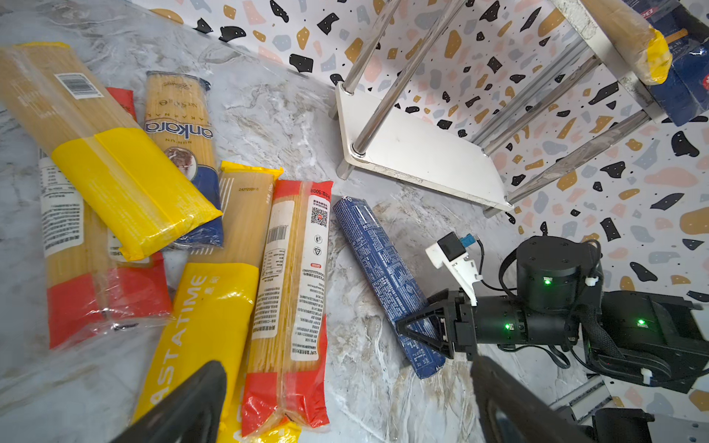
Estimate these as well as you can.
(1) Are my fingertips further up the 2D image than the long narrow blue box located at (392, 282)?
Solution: no
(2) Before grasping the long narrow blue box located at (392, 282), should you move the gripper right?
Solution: yes
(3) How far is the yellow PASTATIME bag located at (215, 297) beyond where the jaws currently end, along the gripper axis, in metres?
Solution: around 0.142 m
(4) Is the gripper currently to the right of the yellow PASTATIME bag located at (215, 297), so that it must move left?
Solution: yes
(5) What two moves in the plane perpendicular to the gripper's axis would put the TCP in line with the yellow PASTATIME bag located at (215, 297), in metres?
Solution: 0.136 m left and 0.084 m down
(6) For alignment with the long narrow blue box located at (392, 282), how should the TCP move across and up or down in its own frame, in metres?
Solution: 0.065 m right and 0.134 m down
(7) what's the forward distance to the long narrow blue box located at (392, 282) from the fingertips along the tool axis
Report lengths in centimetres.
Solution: around 23.0 cm
